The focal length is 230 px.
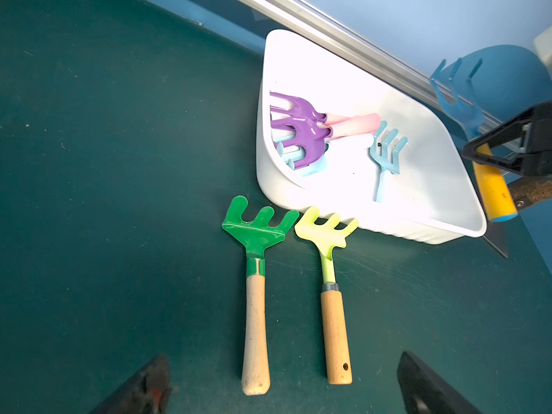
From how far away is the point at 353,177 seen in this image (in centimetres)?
34.3

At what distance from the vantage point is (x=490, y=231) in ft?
1.443

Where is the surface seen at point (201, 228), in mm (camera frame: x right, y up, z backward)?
(-71, -20, -228)

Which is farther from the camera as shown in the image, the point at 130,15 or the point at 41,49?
the point at 130,15

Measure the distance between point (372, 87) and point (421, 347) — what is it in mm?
362

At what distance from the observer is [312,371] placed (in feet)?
0.684

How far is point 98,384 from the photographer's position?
156mm

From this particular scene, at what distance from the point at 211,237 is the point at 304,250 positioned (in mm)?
102

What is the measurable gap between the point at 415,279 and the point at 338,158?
0.192 meters

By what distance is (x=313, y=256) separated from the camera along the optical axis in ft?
0.858

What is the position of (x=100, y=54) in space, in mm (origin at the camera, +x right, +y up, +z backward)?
(-195, 160, -273)

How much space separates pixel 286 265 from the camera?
0.244m

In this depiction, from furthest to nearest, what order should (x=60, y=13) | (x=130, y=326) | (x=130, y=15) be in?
(x=130, y=15) → (x=60, y=13) → (x=130, y=326)

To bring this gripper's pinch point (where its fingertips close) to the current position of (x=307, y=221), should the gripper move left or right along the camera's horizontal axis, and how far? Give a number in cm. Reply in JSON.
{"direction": "right", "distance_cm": 3.2}

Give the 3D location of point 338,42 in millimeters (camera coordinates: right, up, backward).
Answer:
(104, 251, -384)

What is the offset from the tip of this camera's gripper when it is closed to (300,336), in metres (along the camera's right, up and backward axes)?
(0.020, -0.063, -0.125)

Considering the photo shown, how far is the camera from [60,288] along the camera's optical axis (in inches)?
6.75

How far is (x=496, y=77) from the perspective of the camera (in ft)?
1.520

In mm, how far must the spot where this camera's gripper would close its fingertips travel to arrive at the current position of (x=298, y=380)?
142

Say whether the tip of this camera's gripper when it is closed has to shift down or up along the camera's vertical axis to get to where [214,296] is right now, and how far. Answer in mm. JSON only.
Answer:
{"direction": "down", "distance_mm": 21}

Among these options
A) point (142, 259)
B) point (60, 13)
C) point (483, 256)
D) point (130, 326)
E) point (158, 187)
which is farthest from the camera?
point (483, 256)

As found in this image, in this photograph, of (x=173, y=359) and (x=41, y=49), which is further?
(x=41, y=49)

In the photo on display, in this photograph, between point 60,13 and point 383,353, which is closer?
point 383,353

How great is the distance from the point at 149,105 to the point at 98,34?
0.106 meters

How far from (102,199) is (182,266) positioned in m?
0.087

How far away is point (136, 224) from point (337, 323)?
0.667 ft

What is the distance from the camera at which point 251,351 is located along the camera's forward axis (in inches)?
6.97
